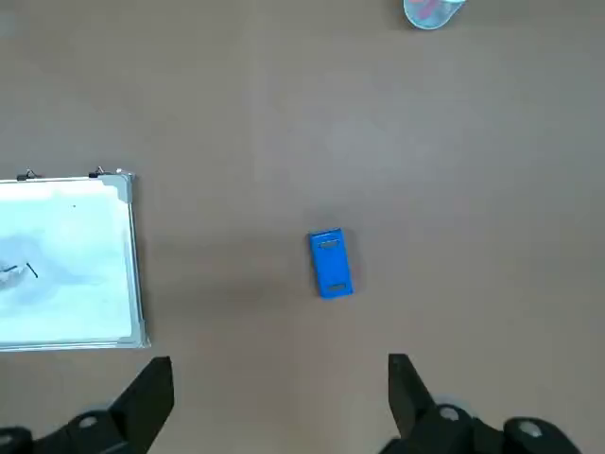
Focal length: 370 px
Side to side, the width of the small bright blue eraser block is about 55 mm.
In real life, the small bright blue eraser block is about 108 mm long.
From where the picture was taken, the small bright blue eraser block is about 585 mm away.
